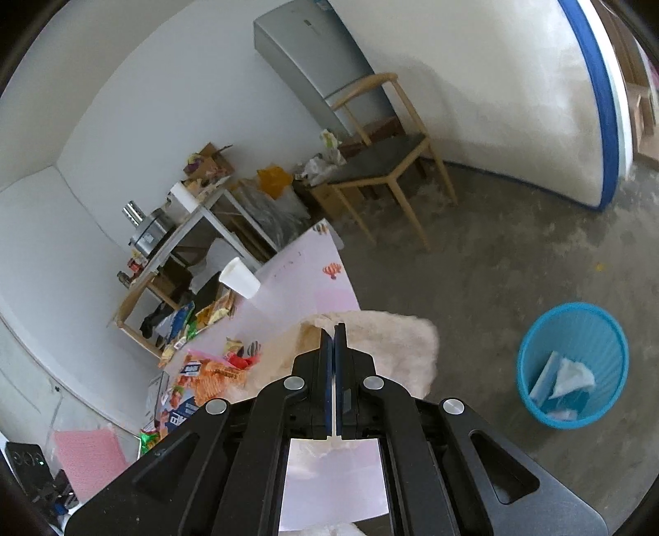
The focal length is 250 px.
- Can you tell how far the spot at (339, 207) is from the camera?
- 1772 mm
- What's the z-distance of the spot at (274, 404) from the camera?
- 66 mm
- What is the depth value of the spot at (226, 310)?
- 588 mm
- In the actual world, the spot at (411, 187) is how far from the spot at (339, 207)?
- 540 mm
- whether the spot at (316, 418) is farther from the viewer than the spot at (411, 187)
- nope
- nearer the camera? the spot at (392, 276) or the spot at (430, 135)
- the spot at (392, 276)
- Checking: how far is the spot at (226, 310) from the spot at (274, 404)?
- 584 mm
